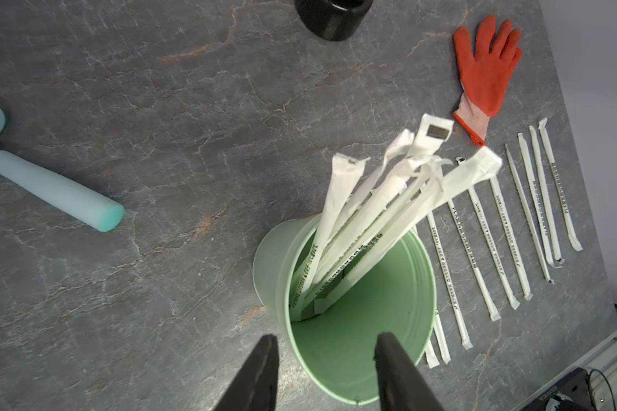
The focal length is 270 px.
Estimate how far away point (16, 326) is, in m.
0.22
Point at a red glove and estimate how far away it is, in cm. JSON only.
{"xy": [488, 67], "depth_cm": 43.7}
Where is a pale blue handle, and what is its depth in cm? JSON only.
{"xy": [95, 209], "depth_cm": 21.7}
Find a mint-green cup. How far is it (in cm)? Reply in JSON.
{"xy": [388, 303], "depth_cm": 21.2}
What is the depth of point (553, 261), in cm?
45.5
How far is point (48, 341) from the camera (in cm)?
22.3
